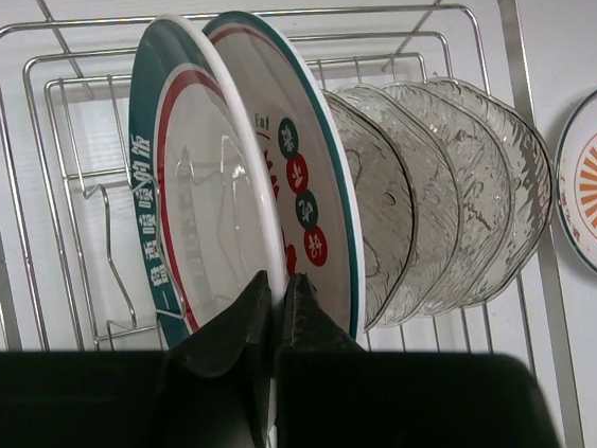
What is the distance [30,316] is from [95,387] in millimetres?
307

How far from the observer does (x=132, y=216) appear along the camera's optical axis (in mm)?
300

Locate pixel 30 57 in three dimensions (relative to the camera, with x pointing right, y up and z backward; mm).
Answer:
(-185, 115, -287)

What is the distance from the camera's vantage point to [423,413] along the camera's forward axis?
3.0 centimetres

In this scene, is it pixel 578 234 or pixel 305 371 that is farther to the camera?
pixel 578 234

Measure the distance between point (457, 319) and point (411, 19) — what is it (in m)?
0.27

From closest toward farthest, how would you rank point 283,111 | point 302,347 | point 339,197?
point 302,347
point 339,197
point 283,111

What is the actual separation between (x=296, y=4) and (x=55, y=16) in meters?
0.18

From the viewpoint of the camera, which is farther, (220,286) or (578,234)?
(578,234)

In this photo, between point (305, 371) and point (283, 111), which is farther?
point (283, 111)

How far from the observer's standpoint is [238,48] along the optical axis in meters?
0.18

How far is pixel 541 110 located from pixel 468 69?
0.287 feet

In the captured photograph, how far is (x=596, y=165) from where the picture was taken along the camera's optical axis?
40.3 centimetres

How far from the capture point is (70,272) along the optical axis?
0.950 feet

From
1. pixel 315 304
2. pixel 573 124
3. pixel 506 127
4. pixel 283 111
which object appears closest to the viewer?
pixel 315 304

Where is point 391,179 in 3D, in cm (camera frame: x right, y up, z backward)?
(4.7, 2.2, -21.1)

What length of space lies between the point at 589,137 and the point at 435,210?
297 millimetres

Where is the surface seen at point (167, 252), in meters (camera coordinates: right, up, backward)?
(-0.084, -0.018, -0.265)

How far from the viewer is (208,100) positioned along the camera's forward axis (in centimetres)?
18.9

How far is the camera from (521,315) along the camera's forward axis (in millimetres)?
386

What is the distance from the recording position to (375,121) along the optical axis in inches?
8.72

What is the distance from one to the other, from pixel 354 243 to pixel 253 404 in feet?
0.19

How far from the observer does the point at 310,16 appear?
1.115 feet
